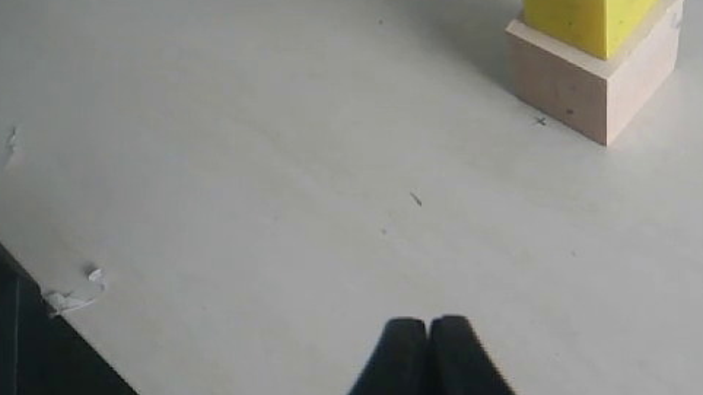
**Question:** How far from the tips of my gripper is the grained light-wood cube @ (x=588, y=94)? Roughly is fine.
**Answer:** 36 centimeters

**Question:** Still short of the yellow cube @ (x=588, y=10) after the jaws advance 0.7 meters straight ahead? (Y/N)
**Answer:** N

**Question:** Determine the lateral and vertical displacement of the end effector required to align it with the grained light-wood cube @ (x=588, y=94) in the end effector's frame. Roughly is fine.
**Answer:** right by 11 centimeters and down by 4 centimeters

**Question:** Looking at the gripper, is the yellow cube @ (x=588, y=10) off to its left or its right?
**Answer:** right

